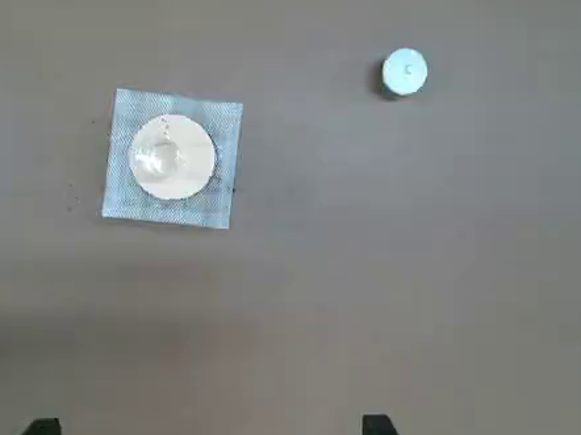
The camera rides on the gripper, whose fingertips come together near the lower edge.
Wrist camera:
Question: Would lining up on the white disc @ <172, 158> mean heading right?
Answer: No

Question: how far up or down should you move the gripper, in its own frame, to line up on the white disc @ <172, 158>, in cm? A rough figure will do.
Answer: up 10

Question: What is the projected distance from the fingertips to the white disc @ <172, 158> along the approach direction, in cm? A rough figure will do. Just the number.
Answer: 35

